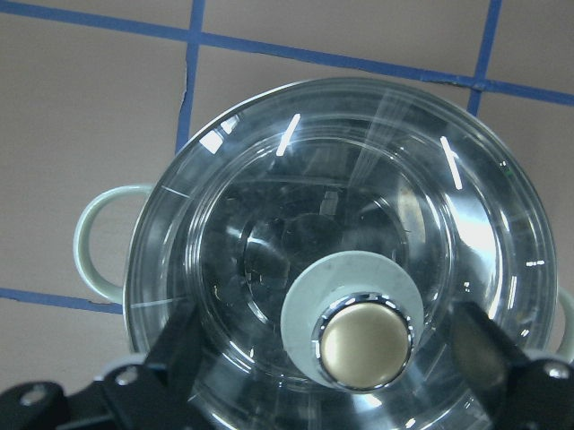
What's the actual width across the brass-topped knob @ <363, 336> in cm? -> 3.8 cm
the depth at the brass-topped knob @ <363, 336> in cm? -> 17.2 cm
